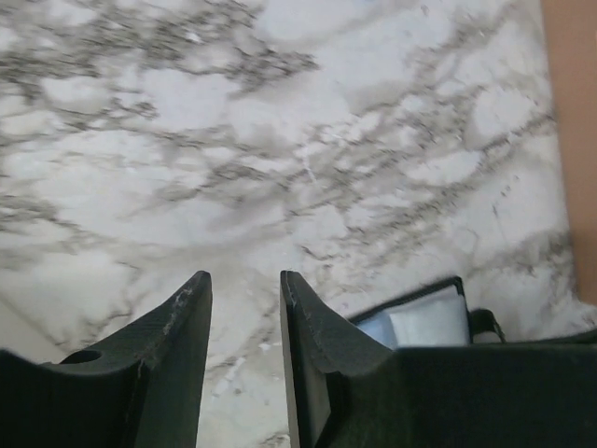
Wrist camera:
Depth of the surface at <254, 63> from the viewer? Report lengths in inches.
11.0 in
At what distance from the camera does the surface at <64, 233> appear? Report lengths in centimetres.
24.3 cm
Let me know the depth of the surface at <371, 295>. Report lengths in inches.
12.9 in
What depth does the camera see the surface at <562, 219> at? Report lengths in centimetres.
39.9 cm
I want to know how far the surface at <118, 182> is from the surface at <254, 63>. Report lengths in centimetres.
12.3 cm
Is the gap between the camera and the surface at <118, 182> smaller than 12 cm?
no
